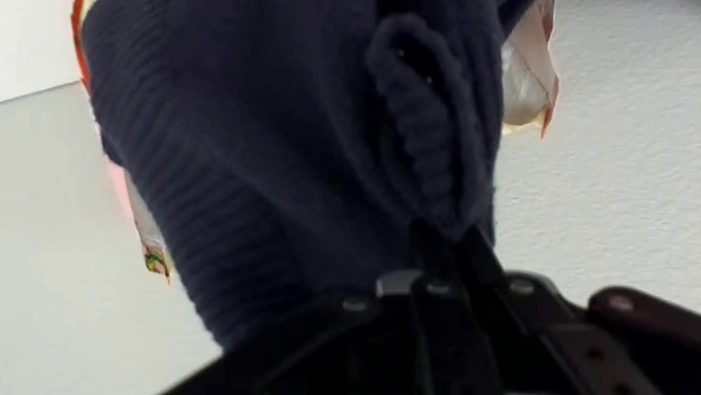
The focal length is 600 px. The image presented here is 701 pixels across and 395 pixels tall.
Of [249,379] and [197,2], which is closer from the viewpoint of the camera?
[249,379]

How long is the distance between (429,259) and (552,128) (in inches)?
23.76

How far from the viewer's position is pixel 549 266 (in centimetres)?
62.0

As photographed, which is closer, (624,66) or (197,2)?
(197,2)

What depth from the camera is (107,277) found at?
68.3cm

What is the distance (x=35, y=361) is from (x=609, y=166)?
2.180 feet

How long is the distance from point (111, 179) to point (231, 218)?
25.16 inches

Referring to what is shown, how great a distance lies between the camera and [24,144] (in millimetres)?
797

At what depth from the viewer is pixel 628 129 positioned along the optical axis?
684 millimetres

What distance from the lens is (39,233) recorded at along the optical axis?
2.382ft

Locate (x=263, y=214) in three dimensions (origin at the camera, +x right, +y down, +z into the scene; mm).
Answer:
(-25, 5, 169)

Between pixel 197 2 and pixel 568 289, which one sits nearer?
pixel 197 2

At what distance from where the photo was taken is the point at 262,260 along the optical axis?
6.61 inches

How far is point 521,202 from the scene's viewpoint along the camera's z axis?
2.165ft

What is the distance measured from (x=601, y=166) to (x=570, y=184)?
41 millimetres

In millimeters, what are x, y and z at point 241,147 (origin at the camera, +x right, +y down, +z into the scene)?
(-30, -14, 163)

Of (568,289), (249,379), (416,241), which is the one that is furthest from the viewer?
(568,289)

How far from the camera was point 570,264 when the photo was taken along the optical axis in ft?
2.026

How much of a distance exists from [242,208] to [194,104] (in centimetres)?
3.2

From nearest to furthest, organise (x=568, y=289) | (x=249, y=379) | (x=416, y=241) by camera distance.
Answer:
1. (x=249, y=379)
2. (x=416, y=241)
3. (x=568, y=289)

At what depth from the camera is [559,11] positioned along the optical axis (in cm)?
77.7

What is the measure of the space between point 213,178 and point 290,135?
0.99 inches

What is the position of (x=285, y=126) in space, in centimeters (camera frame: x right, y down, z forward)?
(-1.8, -2.0, 16.5)
